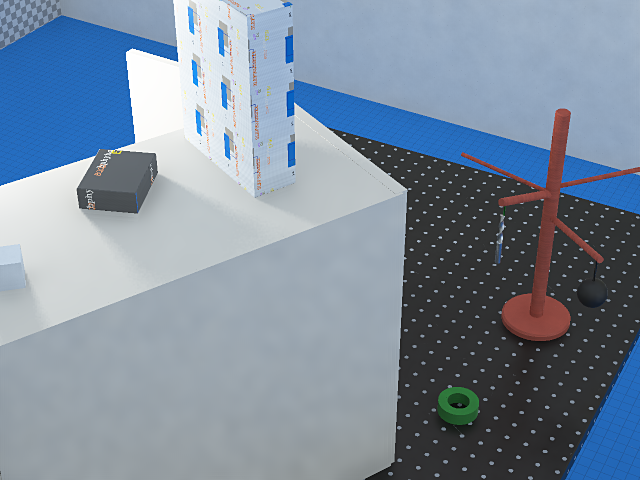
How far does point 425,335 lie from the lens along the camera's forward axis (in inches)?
72.14

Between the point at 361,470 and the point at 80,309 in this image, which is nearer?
the point at 80,309

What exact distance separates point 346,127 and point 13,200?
2.691m

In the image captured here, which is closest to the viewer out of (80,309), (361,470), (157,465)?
(80,309)

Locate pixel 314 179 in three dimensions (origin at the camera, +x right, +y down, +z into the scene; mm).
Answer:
(-6, -70, 1376)

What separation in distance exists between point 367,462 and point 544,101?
2.404m

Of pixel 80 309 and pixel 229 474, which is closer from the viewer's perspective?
pixel 80 309

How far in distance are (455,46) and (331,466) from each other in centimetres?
251.2

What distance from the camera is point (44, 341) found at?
3.825 ft

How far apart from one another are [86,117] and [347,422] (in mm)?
2741

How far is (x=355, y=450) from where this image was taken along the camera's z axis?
5.079ft

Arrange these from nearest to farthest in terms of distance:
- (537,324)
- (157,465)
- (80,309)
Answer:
(80,309)
(157,465)
(537,324)

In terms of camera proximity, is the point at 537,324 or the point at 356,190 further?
the point at 537,324

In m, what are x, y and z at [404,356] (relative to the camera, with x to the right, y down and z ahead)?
(0.128, 0.177, 1.793)

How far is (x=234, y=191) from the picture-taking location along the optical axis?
1.356 metres

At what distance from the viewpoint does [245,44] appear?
1.236m

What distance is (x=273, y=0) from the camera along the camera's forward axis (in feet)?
4.083

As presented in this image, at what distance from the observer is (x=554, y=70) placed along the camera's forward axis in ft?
12.116

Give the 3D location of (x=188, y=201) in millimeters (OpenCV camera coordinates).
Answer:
(-149, -44, 1339)

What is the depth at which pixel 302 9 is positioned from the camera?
4.073 metres

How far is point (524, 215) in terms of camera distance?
6.879 feet

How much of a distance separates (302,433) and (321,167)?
334mm

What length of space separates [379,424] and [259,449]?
18.9 cm
